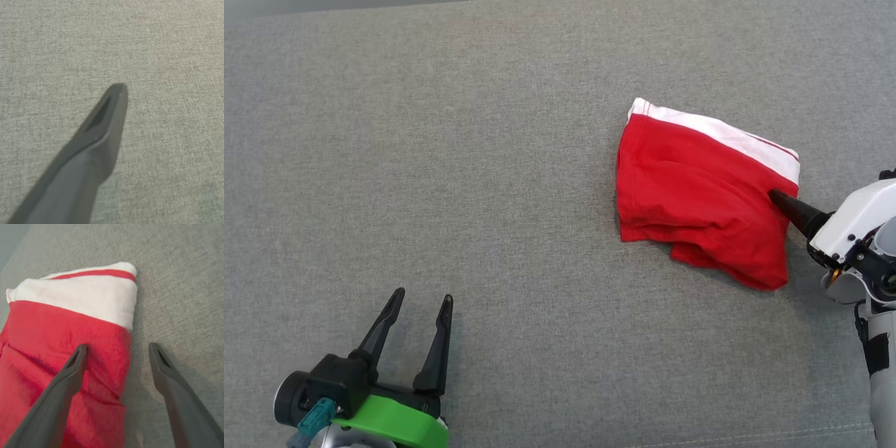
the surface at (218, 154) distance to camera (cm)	14.6
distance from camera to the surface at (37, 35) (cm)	20.0
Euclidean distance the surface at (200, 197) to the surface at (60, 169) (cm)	8.4
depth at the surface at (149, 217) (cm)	13.3
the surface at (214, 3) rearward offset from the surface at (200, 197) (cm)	8.4
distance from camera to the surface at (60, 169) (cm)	7.6
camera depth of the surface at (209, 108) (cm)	16.1
